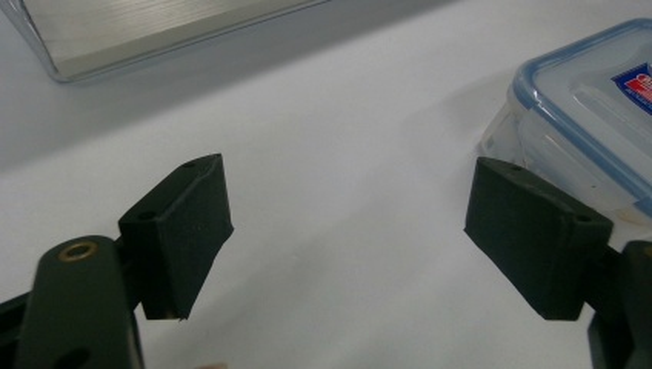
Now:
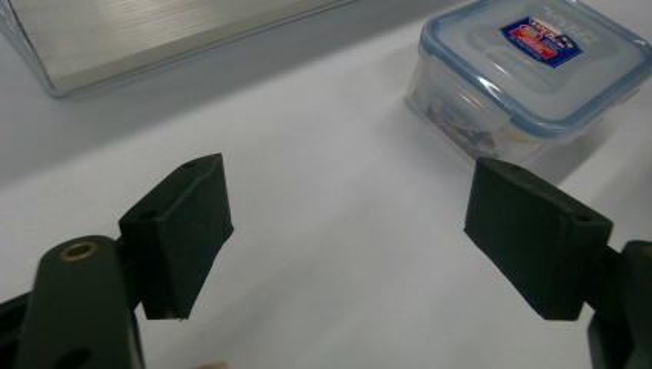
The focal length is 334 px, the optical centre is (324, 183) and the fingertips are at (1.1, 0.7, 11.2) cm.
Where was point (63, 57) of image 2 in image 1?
[68, 41]
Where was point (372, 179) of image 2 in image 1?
[384, 179]
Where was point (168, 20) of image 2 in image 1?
[175, 5]
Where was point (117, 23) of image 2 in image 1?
[124, 7]
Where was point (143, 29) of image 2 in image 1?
[150, 13]
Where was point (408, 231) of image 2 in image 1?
[418, 233]
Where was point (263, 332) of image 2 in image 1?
[267, 333]
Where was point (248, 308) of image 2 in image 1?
[252, 307]
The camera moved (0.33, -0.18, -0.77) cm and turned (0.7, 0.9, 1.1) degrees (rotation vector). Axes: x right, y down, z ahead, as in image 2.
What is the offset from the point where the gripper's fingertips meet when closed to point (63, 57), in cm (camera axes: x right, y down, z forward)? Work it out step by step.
In image 1: (68, 41)
Lens distortion: small
With the camera's turn undone = (68, 41) rotated by (-0.7, -0.9, -1.1) degrees = (58, 49)
Disparity in y = 49 - 57 = -8 px, too small to triangulate
Depth ≈ 18.4 cm
Right of the camera = (x - centre x) * depth / focal length = (63 - 324) * 18.4 / 334 = -14.4 cm
Down from the camera = (y - centre y) * depth / focal length = (57 - 183) * 18.4 / 334 = -6.9 cm
From the fingertips = (right, down, depth) - fingertips = (-14.4, -6.9, 18.4) - (1.1, 0.7, 11.2) = (-15.5, -7.6, 7.2) cm
Between the fingers? no
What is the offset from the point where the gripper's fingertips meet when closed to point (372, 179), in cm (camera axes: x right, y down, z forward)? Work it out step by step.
In image 1: (384, 179)
Lens distortion: small
With the camera's turn undone = (384, 179) rotated by (-0.7, -0.9, -1.1) degrees = (379, 182)
Disparity in x = 379 - 372 = 7 px, too small to triangulate
Depth ≈ 18.3 cm
Right of the camera = (x - centre x) * depth / focal length = (372 - 324) * 18.3 / 334 = 2.6 cm
Down from the camera = (y - centre y) * depth / focal length = (179 - 183) * 18.3 / 334 = -0.2 cm
From the fingertips = (right, down, depth) - fingertips = (2.6, -0.2, 18.3) - (1.1, 0.7, 11.2) = (1.5, -0.9, 7.1) cm
Between the fingers? no
